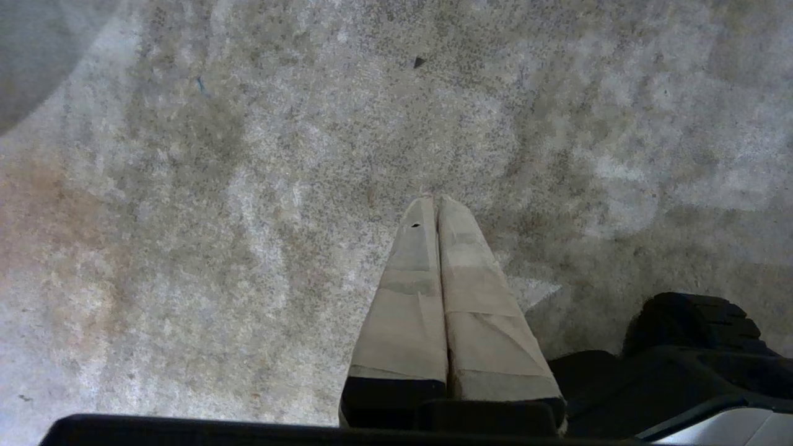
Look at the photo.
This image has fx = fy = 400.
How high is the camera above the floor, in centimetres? 48.2
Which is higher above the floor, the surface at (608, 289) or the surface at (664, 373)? surface at (664, 373)
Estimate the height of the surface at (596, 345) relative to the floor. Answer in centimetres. 0.0
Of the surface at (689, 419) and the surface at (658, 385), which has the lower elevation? surface at (658, 385)
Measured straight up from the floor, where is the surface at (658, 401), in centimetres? 21.8
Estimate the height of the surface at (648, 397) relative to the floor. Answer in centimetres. 20.9
